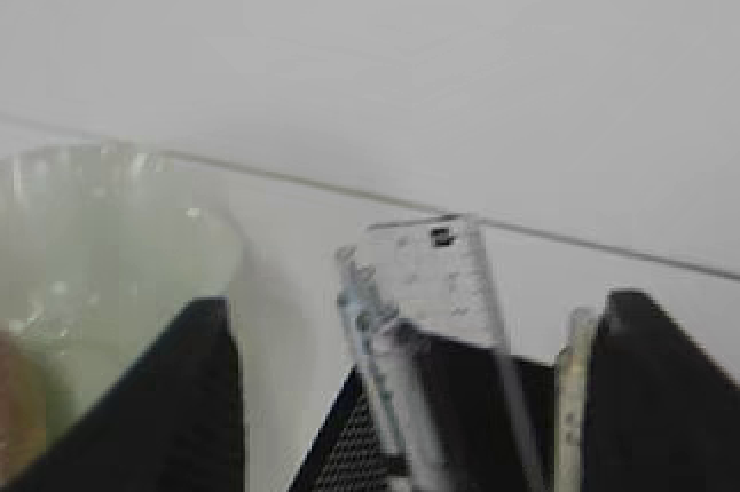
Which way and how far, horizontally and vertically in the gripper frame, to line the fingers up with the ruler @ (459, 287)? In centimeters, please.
right by 2 cm; down by 8 cm
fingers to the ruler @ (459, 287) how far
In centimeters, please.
roughly 16 cm
